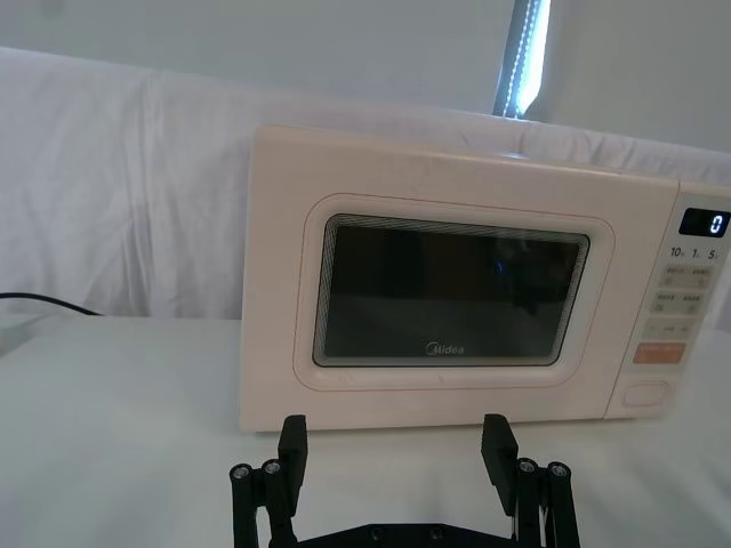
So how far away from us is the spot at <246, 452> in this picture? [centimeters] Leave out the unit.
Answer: 36.1
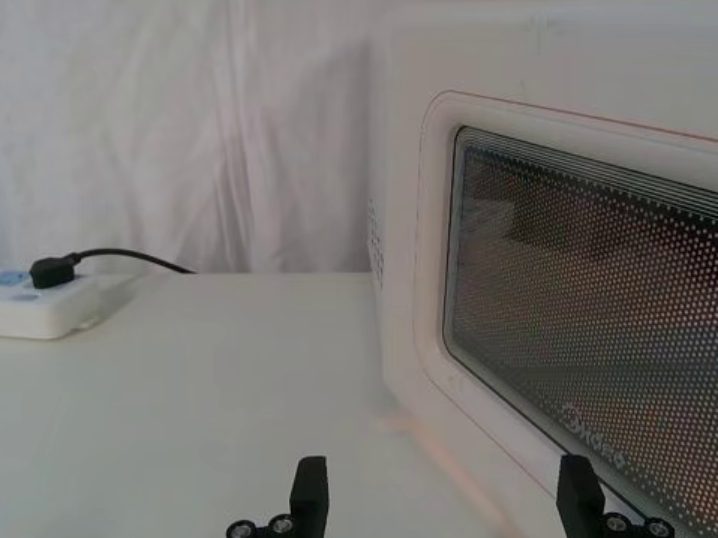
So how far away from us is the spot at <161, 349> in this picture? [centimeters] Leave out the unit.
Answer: 48.5
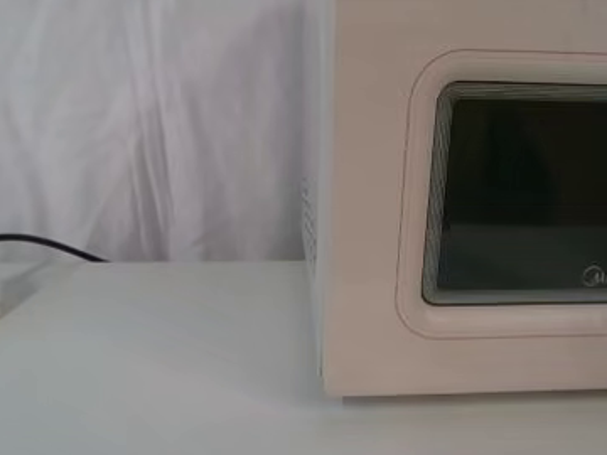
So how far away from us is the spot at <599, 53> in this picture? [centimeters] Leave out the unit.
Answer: 32.4
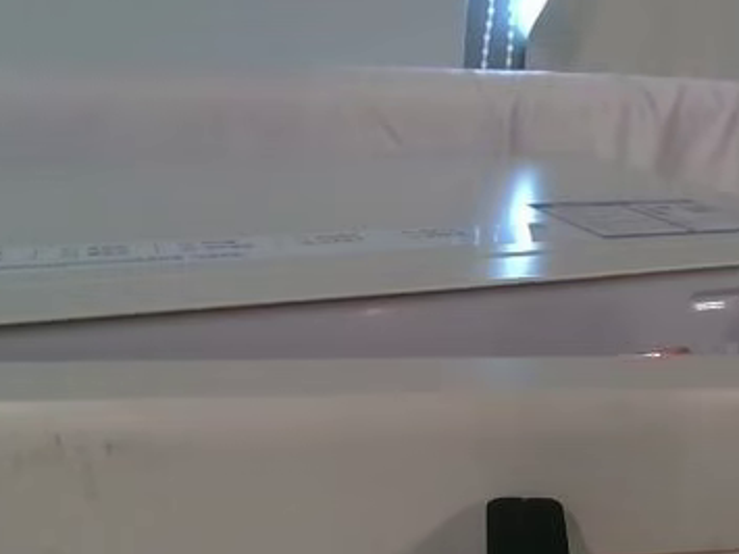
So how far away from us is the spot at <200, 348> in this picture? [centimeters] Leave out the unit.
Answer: 22.5
